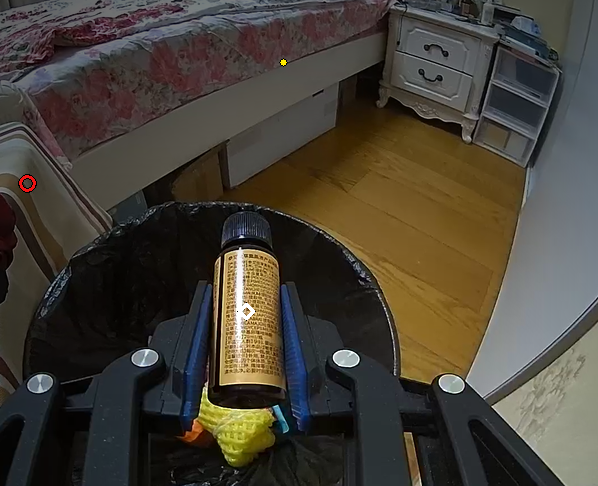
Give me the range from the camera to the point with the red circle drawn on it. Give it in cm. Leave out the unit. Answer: 24.6
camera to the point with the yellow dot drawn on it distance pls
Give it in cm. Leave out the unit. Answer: 98.6
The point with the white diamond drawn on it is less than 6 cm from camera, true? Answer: no
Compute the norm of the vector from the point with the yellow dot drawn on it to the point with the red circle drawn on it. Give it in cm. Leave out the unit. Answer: 92.6
